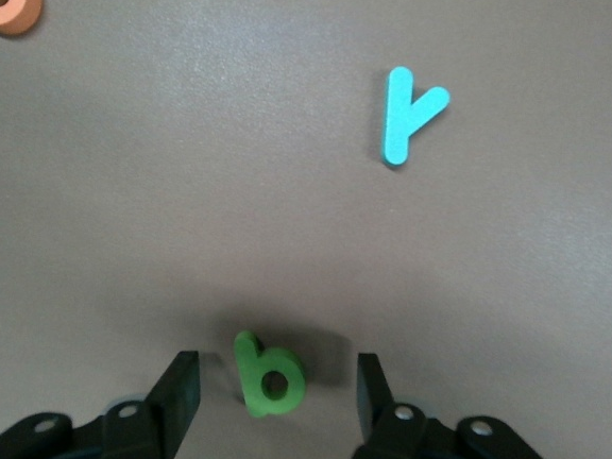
The distance between the lens and the point at column 256, row 36 is 15.5 centimeters.
A string stretched from the point at column 109, row 250 to the point at column 31, row 316 would measure 4.2 centimeters.
In camera coordinates, the point at column 388, row 226 has a depth of 16.0 centimeters.
Measured in 3D, the distance from the point at column 79, row 234 to the point at column 388, row 226 is 12.1 centimeters.
Measured in 3D, the distance from the point at column 436, row 453 to the point at column 389, row 198 is 8.8 centimeters.
